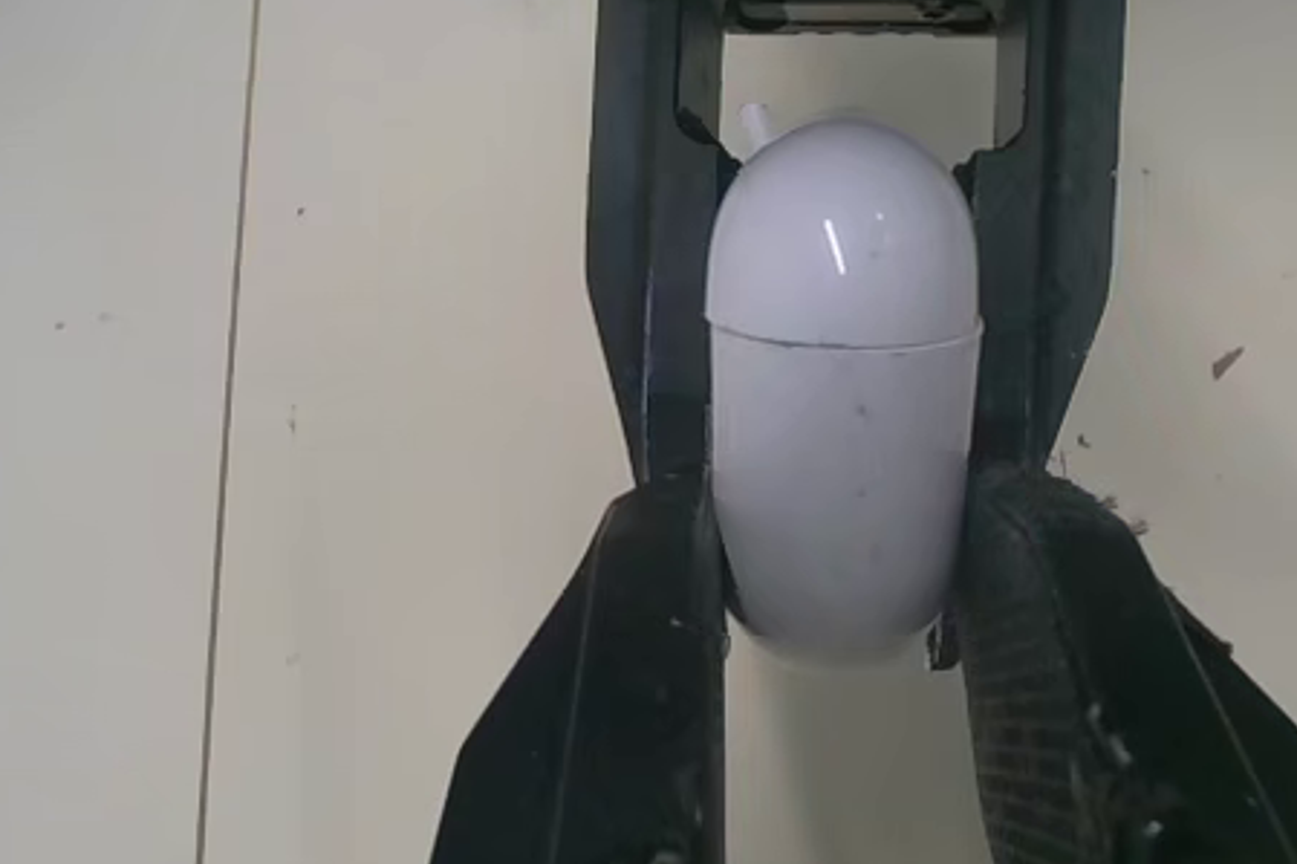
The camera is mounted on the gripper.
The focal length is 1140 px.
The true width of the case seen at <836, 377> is 2 cm.
